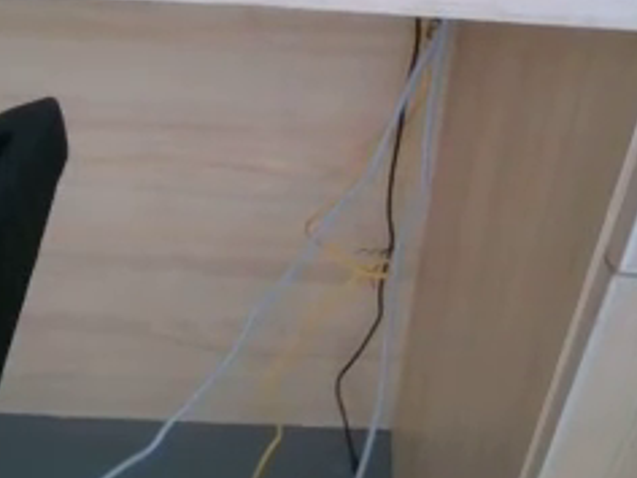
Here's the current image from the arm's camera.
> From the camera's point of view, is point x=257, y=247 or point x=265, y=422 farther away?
Point x=265, y=422
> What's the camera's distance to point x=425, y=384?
Approx. 96.0 centimetres
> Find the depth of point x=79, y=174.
Approx. 98.8 centimetres
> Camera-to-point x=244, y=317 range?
Approx. 112.8 centimetres
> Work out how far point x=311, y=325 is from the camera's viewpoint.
Approx. 112.8 centimetres
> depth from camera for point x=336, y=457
Approx. 121.4 centimetres
